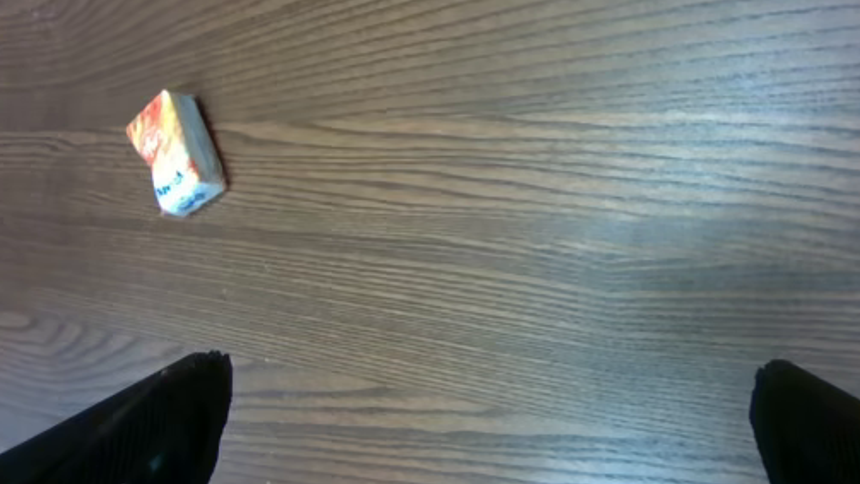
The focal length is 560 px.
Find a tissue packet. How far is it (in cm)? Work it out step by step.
Pixel: (166, 130)
Endpoints: (153, 100), (201, 206)
Apparent size = √((201 - 153)² + (206 - 100)²) = 116 px
True size ≈ 8.2 cm
Distance from the camera = focal length × true size / apparent size = 560 × 8.2 / 116 = 39.6 cm
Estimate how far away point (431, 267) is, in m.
0.327
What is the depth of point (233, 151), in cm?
39.1
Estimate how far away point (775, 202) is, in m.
0.258
